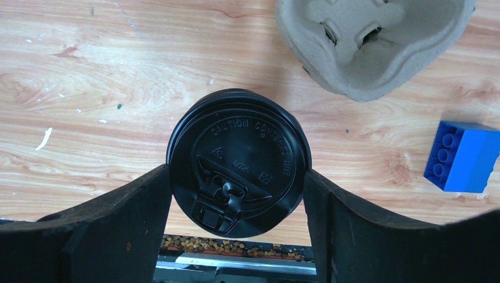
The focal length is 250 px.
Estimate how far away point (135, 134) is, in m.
0.267
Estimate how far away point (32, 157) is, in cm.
27.8
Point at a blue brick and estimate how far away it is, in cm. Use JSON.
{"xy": [466, 147], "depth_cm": 23.1}
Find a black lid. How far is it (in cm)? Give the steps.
Pixel: (238, 152)
Opposite edges: (186, 112), (288, 214)
Apparent size = √((288 − 186)² + (214 − 112)²) = 144 px
Actual size ≈ 8.2 cm
Distance = focal length × actual size ÷ apparent size = 250 × 8.2 ÷ 144 = 14.2 cm
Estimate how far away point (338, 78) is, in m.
0.167
